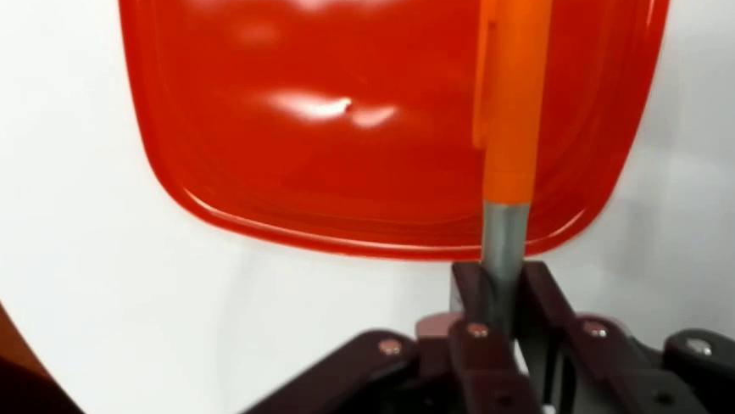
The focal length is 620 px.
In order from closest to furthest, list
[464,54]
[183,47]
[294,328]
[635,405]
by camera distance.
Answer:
[635,405]
[464,54]
[183,47]
[294,328]

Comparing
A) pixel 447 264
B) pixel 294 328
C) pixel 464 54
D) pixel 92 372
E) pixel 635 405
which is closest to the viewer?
pixel 635 405

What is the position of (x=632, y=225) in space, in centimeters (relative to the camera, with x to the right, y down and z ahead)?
(13.4, 0.9, 31.1)

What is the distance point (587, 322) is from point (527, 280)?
0.091 feet

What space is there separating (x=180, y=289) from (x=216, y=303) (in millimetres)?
22

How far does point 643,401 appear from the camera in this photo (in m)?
0.094

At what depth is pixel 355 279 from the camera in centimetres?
34.1

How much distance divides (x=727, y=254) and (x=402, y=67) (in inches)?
7.41

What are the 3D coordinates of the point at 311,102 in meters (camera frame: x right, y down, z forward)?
(-0.027, -0.050, 0.302)

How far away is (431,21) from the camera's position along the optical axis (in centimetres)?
28.1

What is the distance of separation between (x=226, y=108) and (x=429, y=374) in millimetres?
222

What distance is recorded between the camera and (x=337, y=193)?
0.314 meters

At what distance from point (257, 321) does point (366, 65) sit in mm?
160

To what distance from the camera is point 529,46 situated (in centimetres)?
14.4

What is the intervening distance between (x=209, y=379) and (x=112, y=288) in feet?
0.256

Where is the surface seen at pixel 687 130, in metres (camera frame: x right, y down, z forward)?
(0.153, -0.037, 0.294)

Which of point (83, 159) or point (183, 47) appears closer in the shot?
point (183, 47)

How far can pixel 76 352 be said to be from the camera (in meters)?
0.381

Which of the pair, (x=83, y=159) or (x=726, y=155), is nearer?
(x=726, y=155)

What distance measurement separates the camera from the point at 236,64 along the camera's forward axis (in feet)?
0.990

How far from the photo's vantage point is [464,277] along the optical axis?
0.511ft

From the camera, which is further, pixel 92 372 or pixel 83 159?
pixel 92 372

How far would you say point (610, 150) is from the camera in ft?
0.960
